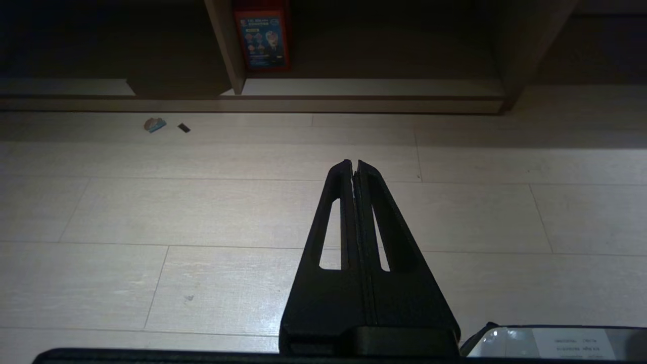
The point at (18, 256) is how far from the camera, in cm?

79.3cm from the camera.

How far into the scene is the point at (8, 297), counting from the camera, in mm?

Close to 738mm.

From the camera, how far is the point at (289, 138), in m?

It's about 0.974m away.

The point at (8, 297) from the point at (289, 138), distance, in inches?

Roughly 30.2in.

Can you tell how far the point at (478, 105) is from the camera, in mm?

Looks like 971mm.

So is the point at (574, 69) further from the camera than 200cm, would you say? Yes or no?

No

